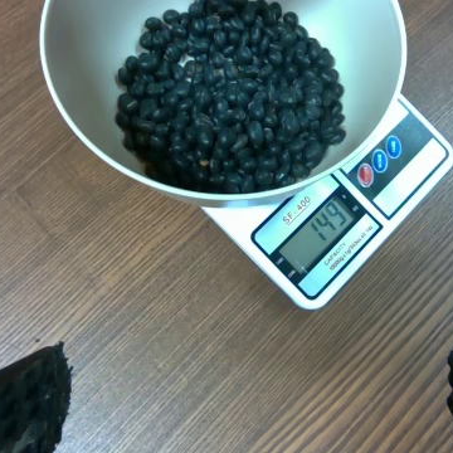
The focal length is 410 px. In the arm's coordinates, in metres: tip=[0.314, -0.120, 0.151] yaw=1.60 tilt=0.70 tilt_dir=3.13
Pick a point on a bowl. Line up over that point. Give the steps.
Bowl: at (370, 50)
Where the gripper would land: (257, 346)
Offset right in the image ≈ 0.059 m
Offset up in the image ≈ 0.158 m
Image right, in the arm's axes = (cos(yaw), sin(yaw)) = (cos(1.60), sin(1.60)) = (-0.029, 1.000)
Image up, in the arm's axes = (-sin(yaw), cos(yaw)) = (-1.000, -0.029)
Move = offset right × image right + offset up × image up = 0.059 × (-0.029, 1.000) + 0.158 × (-1.000, -0.029) = (-0.160, 0.054) m
Goal = tip + move = (0.314, -0.120) + (-0.160, 0.054) = (0.154, -0.066) m
Length of the move = √((-0.160)² + 0.054²) = 0.169 m
Lined up before moving (within 0.02 m)? 0.169 ≥ 0.02, so no
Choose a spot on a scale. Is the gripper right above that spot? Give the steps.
Scale: at (417, 173)
Where the gripper would land: (257, 346)
Offset right in the image ≈ 0.105 m
Offset up in the image ≈ 0.113 m
Image right, in the arm's axes = (cos(yaw), sin(yaw)) = (cos(1.60), sin(1.60)) = (-0.029, 1.000)
Image up, in the arm's axes = (-sin(yaw), cos(yaw)) = (-1.000, -0.029)
Move = offset right × image right + offset up × image up = 0.105 × (-0.029, 1.000) + 0.113 × (-1.000, -0.029) = (-0.116, 0.102) m
Goal = tip + move = (0.314, -0.120) + (-0.116, 0.102) = (0.198, -0.018) m
Length of the move = √((-0.116)² + 0.102²) = 0.154 m
Lined up (within 0.02 m)? 0.154 ≥ 0.02, so no
